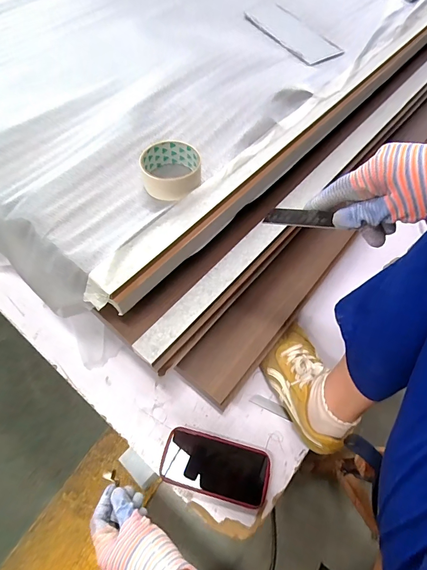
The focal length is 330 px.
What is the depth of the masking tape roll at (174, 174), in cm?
48.5
